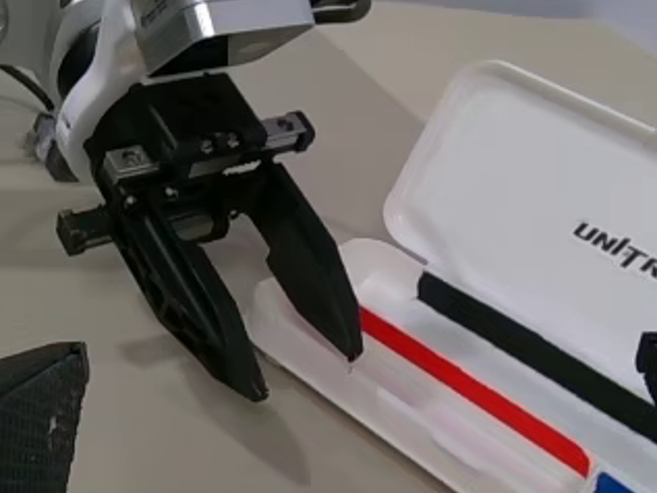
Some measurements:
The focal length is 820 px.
In camera coordinates, the spot at (92, 291) has a depth of 31.6 centimetres.
From the lens, the spot at (56, 357) is about 9.3 centimetres away.
From the spot at (446, 483) to the spot at (618, 487) it is 6.3 centimetres.
Along the camera's viewing axis, the spot at (347, 433) is 28.3 centimetres out.
Of the spot at (214, 123) and the spot at (635, 133), the one farther from the camera is the spot at (635, 133).
From where the picture was taken, the spot at (446, 483) is about 26.9 centimetres away.
